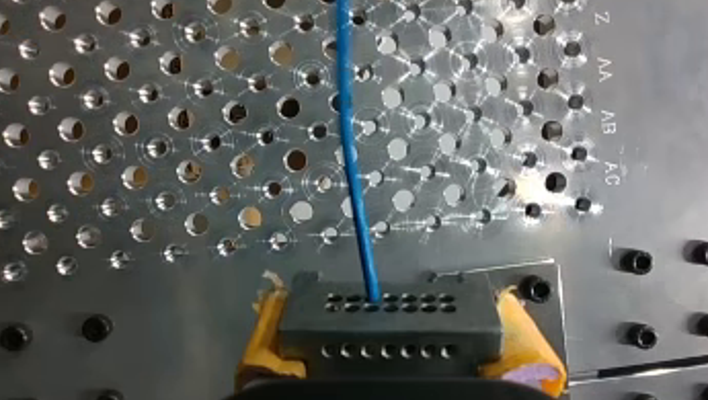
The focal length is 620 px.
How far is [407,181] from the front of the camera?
239 millimetres

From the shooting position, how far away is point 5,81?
235 millimetres

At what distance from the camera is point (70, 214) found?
237 millimetres

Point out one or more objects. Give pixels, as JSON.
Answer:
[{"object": "connector", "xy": [388, 314]}, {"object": "blue cable", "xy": [354, 154]}]

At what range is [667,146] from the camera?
0.790 ft

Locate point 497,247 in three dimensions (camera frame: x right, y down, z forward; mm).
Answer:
(57, 19, 241)

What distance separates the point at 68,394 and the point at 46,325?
0.093 ft

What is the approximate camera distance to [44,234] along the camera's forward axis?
23.8cm

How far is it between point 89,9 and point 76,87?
2.8 cm

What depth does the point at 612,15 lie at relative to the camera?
23.8 cm

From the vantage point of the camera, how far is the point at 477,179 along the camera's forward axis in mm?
239

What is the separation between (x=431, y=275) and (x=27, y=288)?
0.505 feet

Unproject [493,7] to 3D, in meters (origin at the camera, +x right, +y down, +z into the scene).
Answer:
(0.053, -0.073, 0.236)

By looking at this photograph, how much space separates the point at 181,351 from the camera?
0.241 meters

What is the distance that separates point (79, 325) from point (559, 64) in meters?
0.209
